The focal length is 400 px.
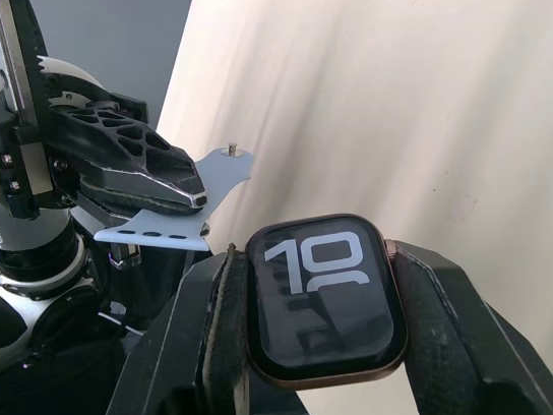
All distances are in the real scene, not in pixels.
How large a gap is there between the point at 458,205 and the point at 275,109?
0.595 ft

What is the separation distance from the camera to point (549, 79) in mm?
128

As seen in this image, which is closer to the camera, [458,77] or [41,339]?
[458,77]

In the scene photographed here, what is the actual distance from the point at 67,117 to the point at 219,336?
107mm

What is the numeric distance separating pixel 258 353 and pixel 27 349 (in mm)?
300

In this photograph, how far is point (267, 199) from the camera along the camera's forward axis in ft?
0.913

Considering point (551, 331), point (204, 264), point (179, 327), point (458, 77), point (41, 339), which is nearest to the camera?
point (179, 327)

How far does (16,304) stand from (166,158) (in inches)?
10.35

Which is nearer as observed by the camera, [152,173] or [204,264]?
[204,264]

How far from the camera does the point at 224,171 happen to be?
5.76 inches

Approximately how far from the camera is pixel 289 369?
0.077 m

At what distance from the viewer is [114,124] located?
14.0 centimetres

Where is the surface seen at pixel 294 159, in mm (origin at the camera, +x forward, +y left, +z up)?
(259, -11, 31)

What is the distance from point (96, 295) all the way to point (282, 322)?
0.995 ft

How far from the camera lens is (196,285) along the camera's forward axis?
7.8 centimetres

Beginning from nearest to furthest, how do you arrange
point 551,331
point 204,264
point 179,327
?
point 179,327, point 204,264, point 551,331

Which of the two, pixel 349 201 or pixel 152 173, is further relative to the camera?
pixel 349 201

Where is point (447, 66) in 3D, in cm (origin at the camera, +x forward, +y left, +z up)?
(16.4, -6.9, 5.7)

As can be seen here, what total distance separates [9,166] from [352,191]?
0.146 metres

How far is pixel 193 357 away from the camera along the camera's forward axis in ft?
0.197

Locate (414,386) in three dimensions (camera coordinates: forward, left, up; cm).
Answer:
(8.2, -2.8, -3.7)

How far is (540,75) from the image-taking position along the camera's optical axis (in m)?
0.131

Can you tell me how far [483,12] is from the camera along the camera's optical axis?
15.4 cm
